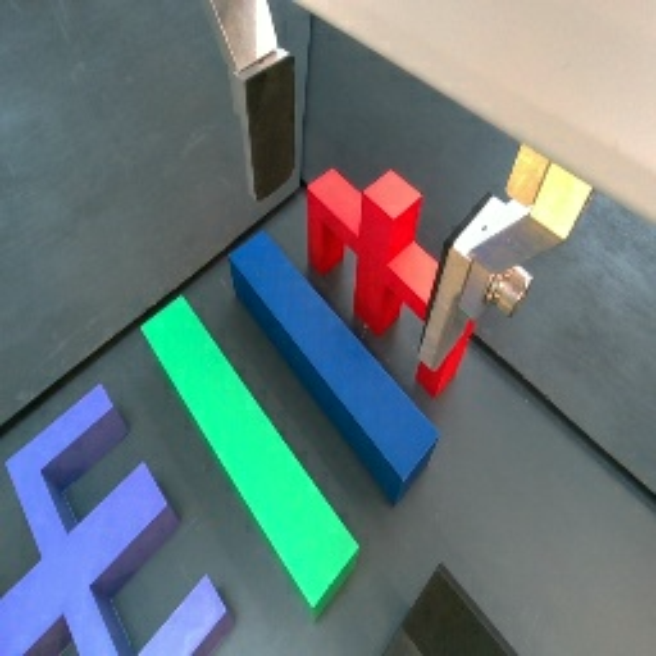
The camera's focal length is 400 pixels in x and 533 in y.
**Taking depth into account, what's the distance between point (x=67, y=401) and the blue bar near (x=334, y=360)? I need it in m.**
0.215 metres

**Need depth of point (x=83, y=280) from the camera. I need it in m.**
0.323 metres

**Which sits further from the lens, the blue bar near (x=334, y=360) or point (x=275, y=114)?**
the blue bar near (x=334, y=360)

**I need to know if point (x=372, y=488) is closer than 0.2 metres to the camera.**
no

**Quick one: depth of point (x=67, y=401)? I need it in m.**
0.318 metres

